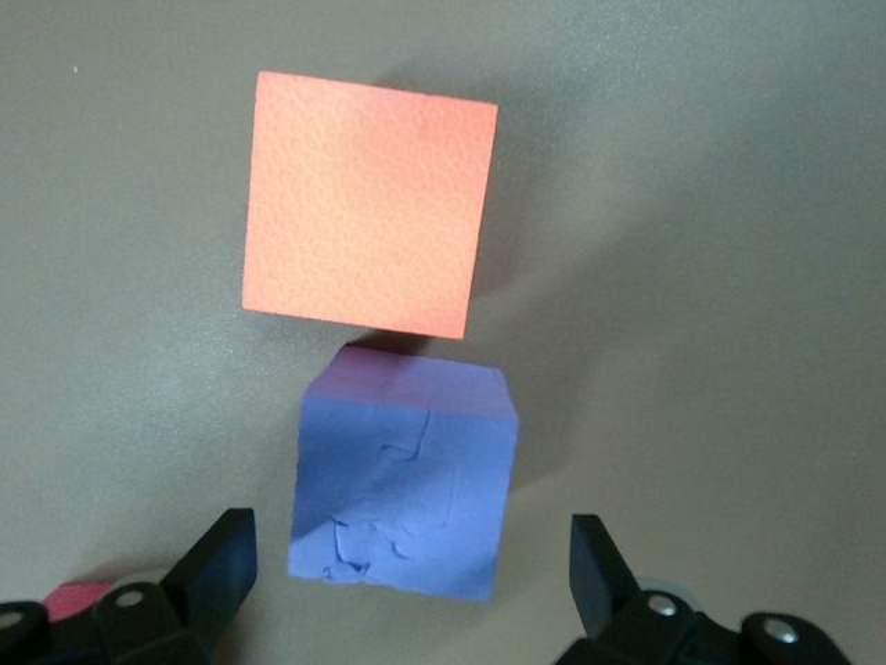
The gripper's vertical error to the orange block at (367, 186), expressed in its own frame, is 10.3 centimeters up.
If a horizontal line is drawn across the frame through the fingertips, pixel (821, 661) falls below it.
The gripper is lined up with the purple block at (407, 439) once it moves 0.1 centimeters left and 3.5 centimeters up.
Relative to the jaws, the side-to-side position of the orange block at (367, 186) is 1.0 centimeters left.
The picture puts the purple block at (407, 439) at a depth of 15.2 centimeters.
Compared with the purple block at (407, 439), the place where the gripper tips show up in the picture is lower.
